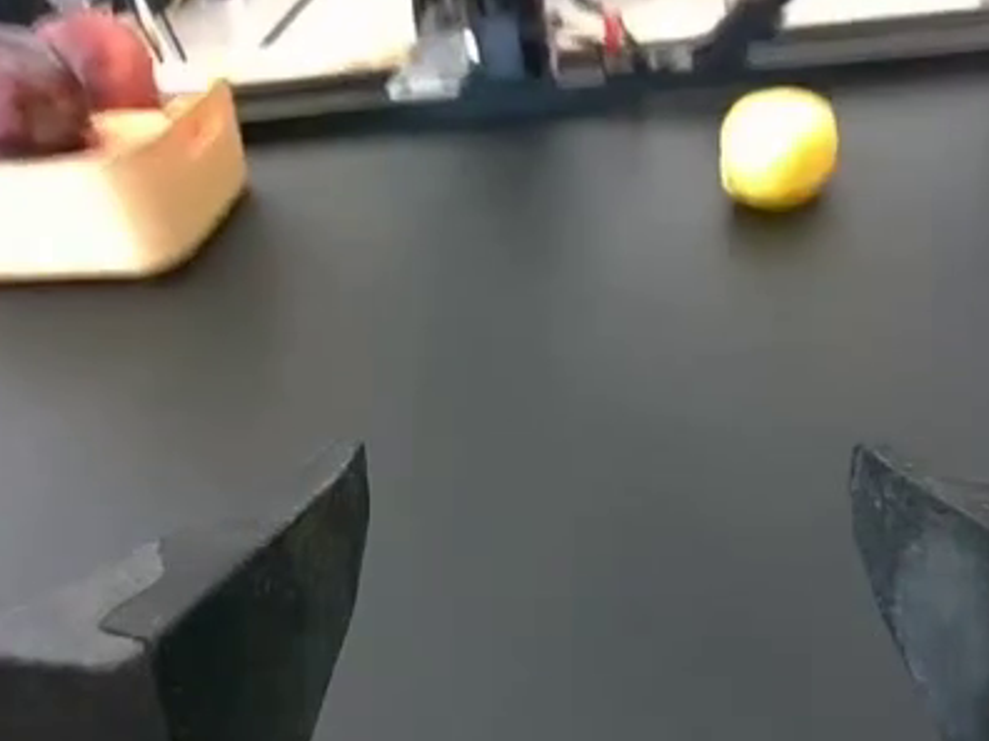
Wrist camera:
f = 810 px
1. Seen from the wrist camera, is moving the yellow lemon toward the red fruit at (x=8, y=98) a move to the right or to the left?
Left.
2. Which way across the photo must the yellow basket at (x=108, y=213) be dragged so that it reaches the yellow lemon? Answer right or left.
Right.
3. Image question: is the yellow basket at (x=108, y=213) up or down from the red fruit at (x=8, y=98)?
Down.
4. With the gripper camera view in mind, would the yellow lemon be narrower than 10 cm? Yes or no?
Yes.
